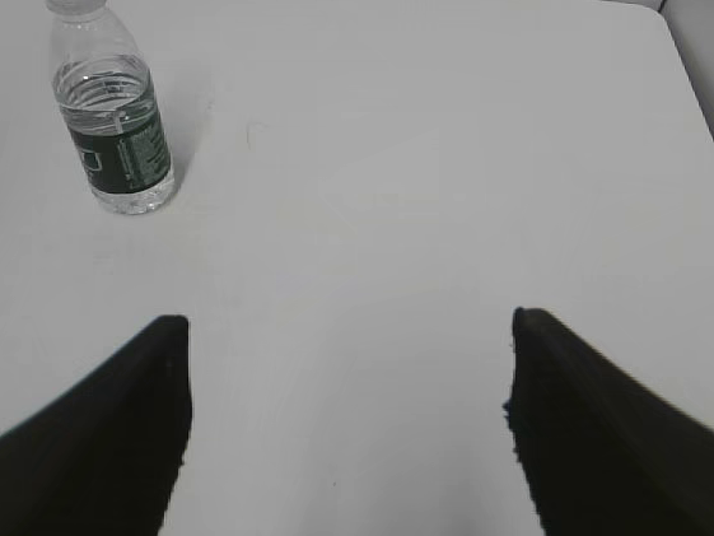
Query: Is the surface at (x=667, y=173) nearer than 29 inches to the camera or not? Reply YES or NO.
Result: YES
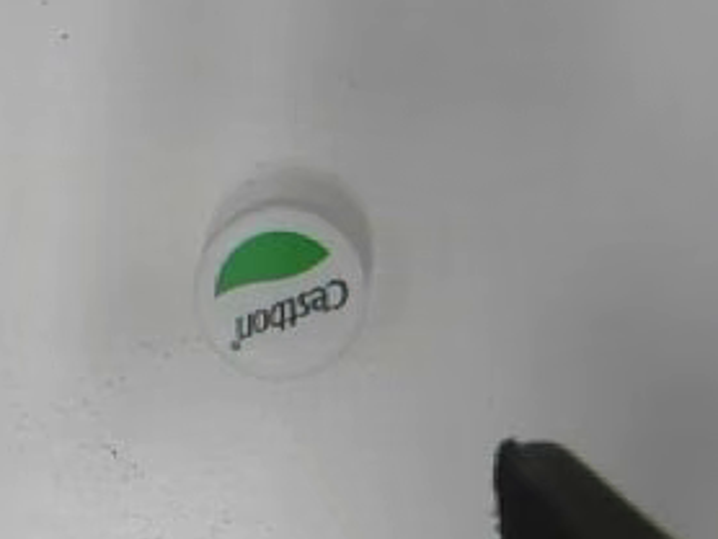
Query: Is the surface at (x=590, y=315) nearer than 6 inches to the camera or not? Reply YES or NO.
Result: NO
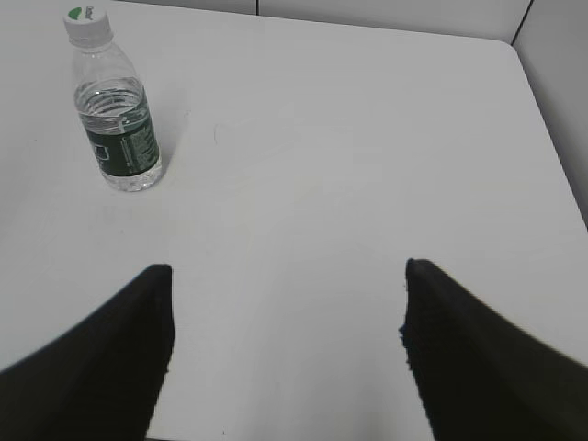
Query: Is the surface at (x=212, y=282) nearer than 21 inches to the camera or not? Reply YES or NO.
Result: YES
